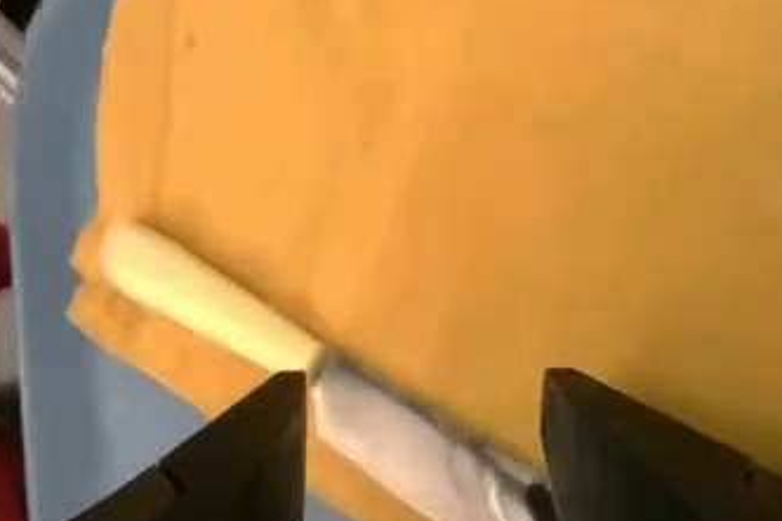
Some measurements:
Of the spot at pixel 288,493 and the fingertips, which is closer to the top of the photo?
the fingertips
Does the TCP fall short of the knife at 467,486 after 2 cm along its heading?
no
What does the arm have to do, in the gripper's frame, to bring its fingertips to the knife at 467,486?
0.9 cm right, 2.2 cm down, 0.9 cm forward
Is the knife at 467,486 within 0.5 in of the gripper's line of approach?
no
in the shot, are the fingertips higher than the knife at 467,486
yes
